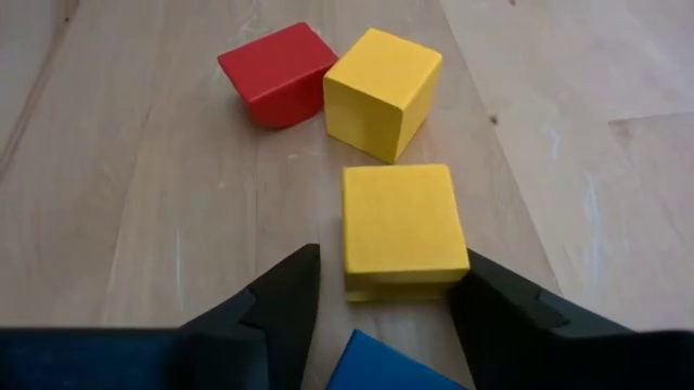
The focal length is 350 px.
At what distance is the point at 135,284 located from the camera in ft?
0.361

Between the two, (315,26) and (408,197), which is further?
(315,26)

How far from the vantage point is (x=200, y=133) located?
0.140m

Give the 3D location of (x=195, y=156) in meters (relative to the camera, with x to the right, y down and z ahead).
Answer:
(-0.058, -0.016, 0.134)

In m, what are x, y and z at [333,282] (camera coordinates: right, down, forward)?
(-0.005, 0.026, 0.110)

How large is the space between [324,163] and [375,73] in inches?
1.48

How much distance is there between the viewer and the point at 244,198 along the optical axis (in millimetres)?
125

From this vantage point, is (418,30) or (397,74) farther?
(418,30)

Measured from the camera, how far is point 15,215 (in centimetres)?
12.2

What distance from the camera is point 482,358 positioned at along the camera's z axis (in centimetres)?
8.1

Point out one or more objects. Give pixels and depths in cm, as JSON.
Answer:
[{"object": "red block", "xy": [279, 74], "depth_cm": 12.6}, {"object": "yellow block", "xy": [455, 255], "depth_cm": 8.2}]

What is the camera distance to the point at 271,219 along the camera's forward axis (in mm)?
121

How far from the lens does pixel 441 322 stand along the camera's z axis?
0.339 ft

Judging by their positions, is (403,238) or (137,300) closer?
(403,238)

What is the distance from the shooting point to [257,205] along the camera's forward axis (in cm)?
12.3

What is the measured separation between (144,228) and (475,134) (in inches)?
4.97

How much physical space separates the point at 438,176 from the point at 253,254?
64 millimetres

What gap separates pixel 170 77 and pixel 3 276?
0.315ft
